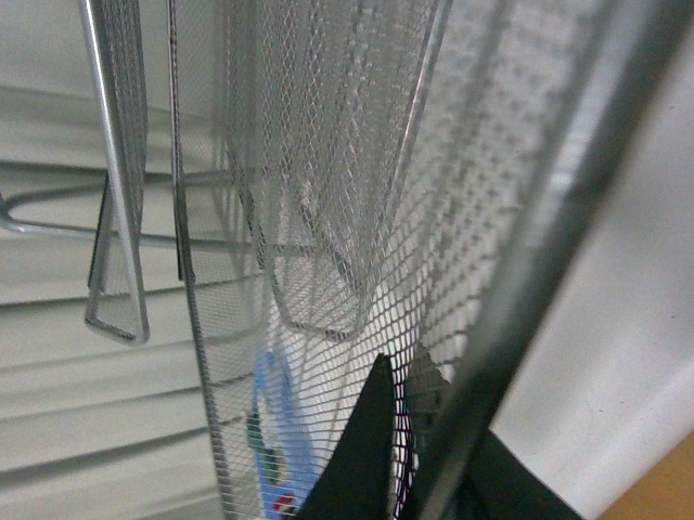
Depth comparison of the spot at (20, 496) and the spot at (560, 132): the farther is the spot at (20, 496).
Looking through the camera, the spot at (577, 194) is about one hundred nineteen millimetres away.
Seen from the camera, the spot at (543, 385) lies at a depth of one hundred eighty-one millimetres.
